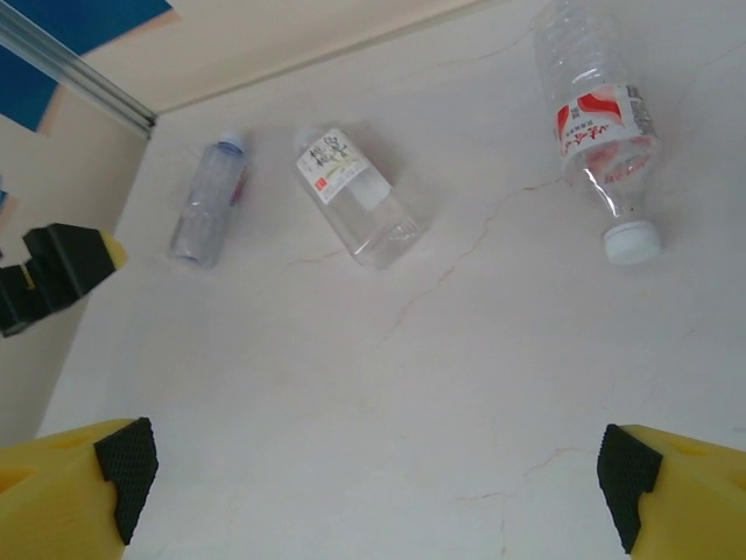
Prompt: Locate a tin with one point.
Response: This photo doesn't show any tin.

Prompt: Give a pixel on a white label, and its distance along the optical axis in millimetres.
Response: (x=332, y=166), 451 mm

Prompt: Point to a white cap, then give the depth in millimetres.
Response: (x=633, y=243), 290 mm

